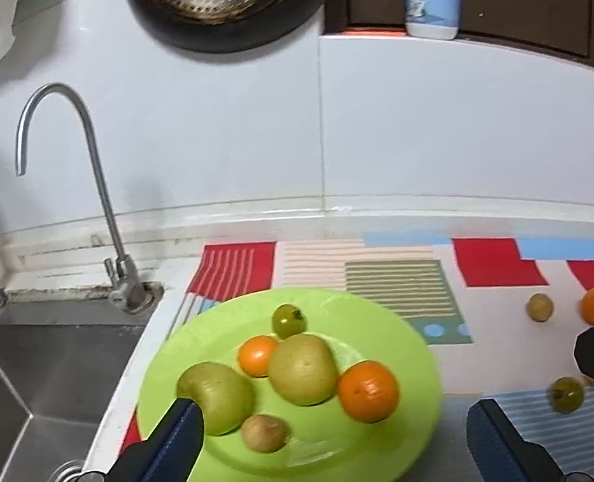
depth excess of the spot at pixel <429, 323> over the spot at pixel <465, 371> - 5.7 centimetres
the spot at pixel <393, 477> distance from lens - 18.8 centimetres
farther from camera (the spot at pixel <576, 34> vs the spot at pixel <11, 434>) - the spot at pixel <11, 434>
sensor-to-spot at pixel <372, 96> distance - 40.3 centimetres
d(the spot at pixel <576, 34>, the spot at pixel <372, 96>) - 32.6 centimetres
range to the spot at pixel <435, 224> - 45.0 centimetres
